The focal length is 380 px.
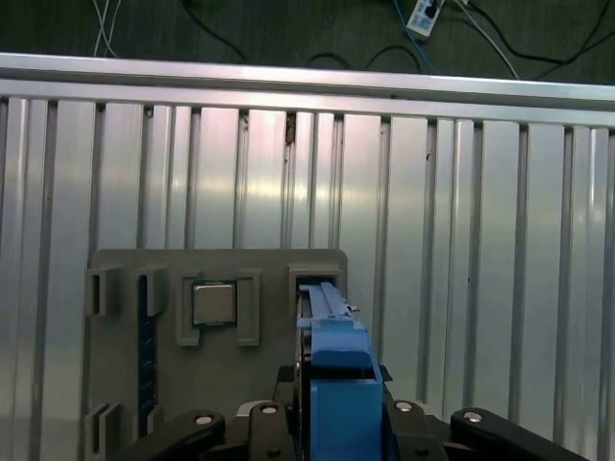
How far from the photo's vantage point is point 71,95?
1.038ft

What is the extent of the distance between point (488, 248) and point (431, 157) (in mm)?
92

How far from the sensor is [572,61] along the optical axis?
120.7cm

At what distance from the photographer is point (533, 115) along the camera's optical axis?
1.065ft

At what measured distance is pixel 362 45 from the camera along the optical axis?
1178 mm

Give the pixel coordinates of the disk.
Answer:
(334, 365)

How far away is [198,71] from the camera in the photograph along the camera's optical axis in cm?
31.9

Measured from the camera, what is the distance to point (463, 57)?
1.191m

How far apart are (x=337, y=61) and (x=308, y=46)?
0.331 ft

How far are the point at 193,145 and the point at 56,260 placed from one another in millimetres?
149

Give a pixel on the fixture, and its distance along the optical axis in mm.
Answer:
(125,263), 307 mm

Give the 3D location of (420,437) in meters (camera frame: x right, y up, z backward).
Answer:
(0.029, -0.051, -0.095)

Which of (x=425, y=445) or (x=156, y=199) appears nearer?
(x=425, y=445)

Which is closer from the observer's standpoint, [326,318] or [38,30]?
[326,318]

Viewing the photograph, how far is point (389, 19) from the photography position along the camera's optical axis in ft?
3.875

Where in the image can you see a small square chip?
[213,303]

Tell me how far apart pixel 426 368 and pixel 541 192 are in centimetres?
18.1

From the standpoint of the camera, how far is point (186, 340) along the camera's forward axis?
297 mm

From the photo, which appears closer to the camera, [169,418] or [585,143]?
[169,418]

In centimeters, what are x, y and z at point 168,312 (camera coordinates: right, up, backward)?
(-11.0, -6.3, -30.6)
